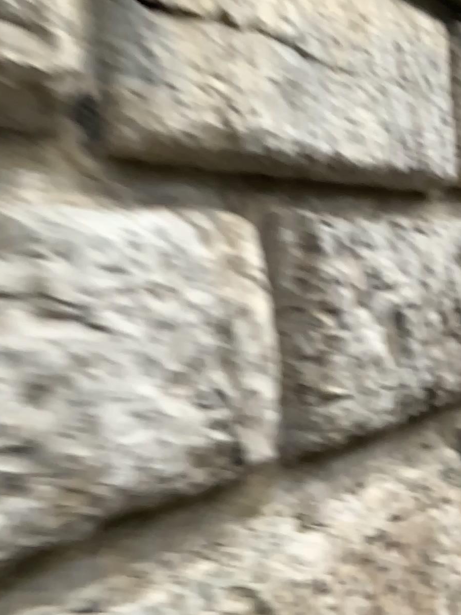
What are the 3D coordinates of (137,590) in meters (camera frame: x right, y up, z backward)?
(-0.10, -0.31, -0.93)

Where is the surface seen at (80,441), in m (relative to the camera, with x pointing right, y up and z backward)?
(-0.15, -0.13, -0.83)

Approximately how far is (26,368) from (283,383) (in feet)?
1.48

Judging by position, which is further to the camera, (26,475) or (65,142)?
(65,142)

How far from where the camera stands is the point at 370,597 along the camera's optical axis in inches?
47.3

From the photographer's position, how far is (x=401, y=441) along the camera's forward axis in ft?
4.84

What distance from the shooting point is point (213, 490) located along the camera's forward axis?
112 centimetres

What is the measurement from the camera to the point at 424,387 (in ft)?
4.76

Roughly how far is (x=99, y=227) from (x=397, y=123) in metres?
0.70

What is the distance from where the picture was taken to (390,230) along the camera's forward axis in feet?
4.60

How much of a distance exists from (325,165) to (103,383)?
1.84 feet

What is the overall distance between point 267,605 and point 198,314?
0.38m

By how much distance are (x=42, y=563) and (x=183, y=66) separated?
586mm

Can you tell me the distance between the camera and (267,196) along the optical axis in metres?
1.24

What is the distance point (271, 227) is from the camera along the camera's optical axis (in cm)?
118

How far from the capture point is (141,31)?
3.11 ft

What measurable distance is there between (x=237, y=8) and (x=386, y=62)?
1.35ft

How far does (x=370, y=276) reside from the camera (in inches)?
50.2

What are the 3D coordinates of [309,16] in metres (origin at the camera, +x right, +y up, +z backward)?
(0.12, 0.43, -1.18)
